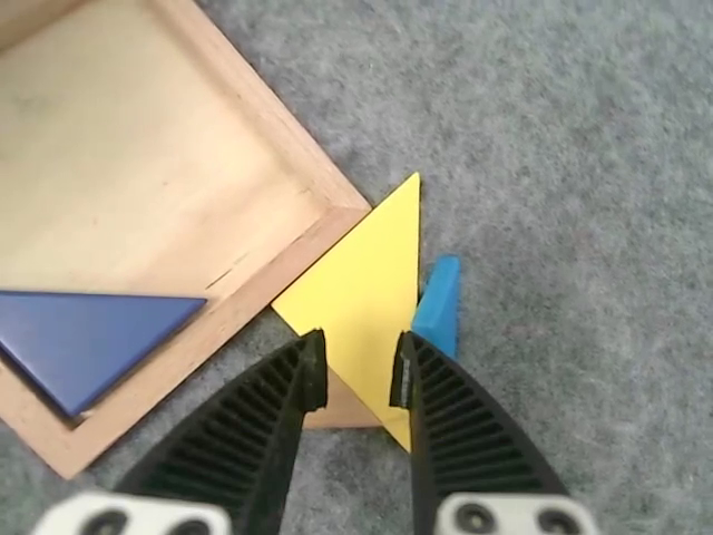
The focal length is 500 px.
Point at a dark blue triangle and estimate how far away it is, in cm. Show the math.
Location: (90, 336)
Edges: (98, 402), (103, 294)
Span in the image = √((103 - 98)² + (402 - 294)²) = 108 px
Actual span ≈ 3.1 cm
Depth = focal length × actual span / span in the image = 500 × 3.1 / 108 = 14.4 cm
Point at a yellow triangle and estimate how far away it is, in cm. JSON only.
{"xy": [362, 280], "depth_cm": 17.0}
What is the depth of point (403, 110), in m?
0.189
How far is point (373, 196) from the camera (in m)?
0.182
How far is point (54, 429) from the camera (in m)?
0.140
